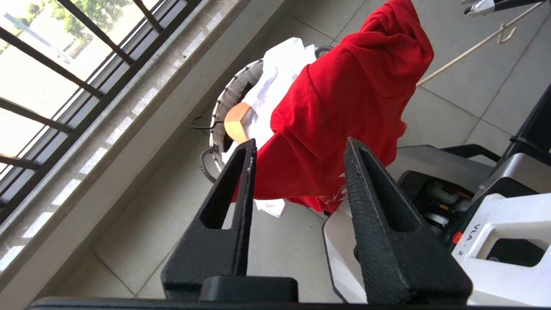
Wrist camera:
Prompt: How far does the basket at pixel (224, 99) lie from the point of view of this shot, in mm? Use a full sentence.
Response: The distance from the camera to the basket at pixel (224, 99) is 741mm.

Prompt: In the actual world, the basket at pixel (224, 99) is how far from the point at (422, 124), in mm? Use a full sentence.
Response: The straight-line distance between the basket at pixel (224, 99) and the point at (422, 124) is 699mm.

Prompt: Taking 2300mm as the threshold, is the point at (284, 216) beyond it from the camera? Reply YES or NO.
Response: NO

Prompt: The point at (422, 124) is how far from the camera, in mm? Use a full sentence.
Response: The point at (422, 124) lies at roughly 980mm from the camera.

